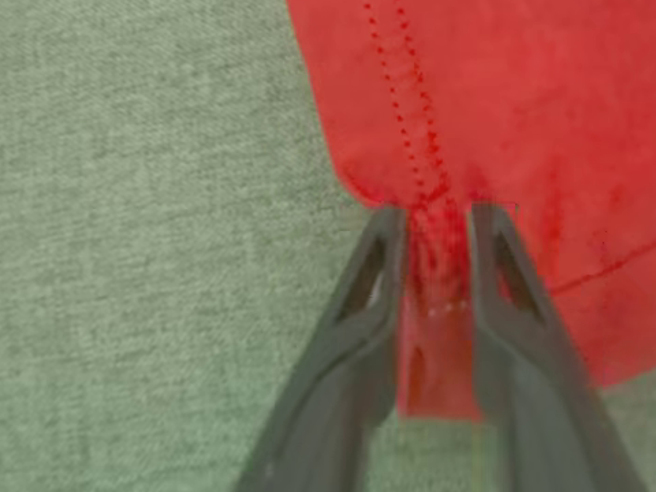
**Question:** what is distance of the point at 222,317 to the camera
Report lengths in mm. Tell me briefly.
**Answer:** Maybe 121 millimetres.

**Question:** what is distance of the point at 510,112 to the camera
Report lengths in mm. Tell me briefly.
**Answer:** Maybe 113 millimetres.

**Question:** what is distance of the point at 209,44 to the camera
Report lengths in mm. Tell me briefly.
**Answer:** Maybe 132 millimetres.

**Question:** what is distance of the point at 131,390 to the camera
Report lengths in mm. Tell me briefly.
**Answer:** Maybe 122 millimetres.

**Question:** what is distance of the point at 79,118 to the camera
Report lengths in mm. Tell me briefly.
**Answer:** Maybe 135 millimetres.

